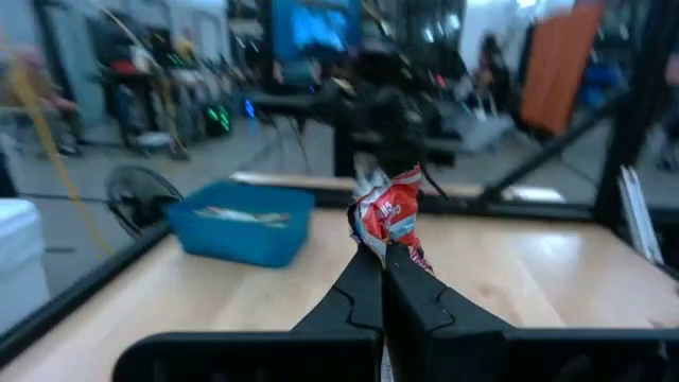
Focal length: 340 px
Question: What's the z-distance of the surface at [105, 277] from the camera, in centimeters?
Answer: Roughly 42.5 cm from the viewpoint.

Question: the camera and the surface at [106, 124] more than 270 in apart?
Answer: No

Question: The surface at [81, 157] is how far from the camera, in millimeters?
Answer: 4033 mm.

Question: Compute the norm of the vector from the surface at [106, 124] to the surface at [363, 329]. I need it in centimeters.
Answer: 561.0 cm

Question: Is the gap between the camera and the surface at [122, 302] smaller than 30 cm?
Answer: No

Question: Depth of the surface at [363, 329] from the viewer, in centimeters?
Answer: 5.7 cm, roughly.

